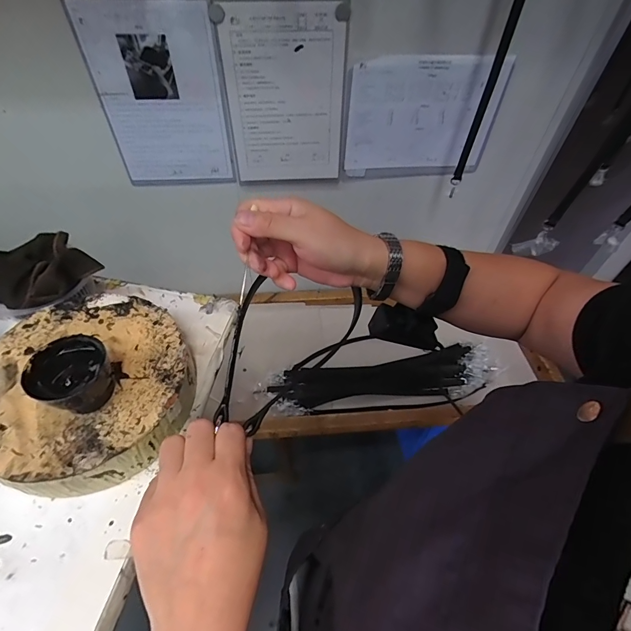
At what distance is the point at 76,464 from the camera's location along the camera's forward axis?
0.31 m

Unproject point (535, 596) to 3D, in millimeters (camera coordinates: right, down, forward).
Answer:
(77, 98, 130)

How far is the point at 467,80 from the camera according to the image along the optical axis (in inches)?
27.02

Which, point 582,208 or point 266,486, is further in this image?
point 266,486

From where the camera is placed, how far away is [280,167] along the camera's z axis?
2.580ft

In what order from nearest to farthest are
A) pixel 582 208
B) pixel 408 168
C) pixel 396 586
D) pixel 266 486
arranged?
pixel 396 586
pixel 408 168
pixel 582 208
pixel 266 486

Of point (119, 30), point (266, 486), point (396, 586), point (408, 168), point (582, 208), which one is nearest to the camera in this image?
point (396, 586)

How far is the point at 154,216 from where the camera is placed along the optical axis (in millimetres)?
830

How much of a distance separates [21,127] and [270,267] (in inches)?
26.68

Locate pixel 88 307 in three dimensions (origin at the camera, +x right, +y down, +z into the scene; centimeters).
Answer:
(-24.9, -0.9, 40.9)

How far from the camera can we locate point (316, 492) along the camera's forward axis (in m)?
1.25

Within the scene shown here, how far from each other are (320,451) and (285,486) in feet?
0.53

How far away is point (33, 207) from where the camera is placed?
30.15 inches

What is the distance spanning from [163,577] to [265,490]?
109.6 cm

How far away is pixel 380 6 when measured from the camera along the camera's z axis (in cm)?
67.8

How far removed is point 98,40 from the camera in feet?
1.95

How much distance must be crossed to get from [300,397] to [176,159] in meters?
0.58

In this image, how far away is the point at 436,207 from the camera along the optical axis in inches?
36.80

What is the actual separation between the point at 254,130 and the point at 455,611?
2.522 ft

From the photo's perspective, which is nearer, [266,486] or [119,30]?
[119,30]

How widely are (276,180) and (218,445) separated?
676 millimetres

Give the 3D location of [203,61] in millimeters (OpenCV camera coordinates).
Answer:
(-189, -430, 631)

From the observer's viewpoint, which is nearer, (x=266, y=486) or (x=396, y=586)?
(x=396, y=586)
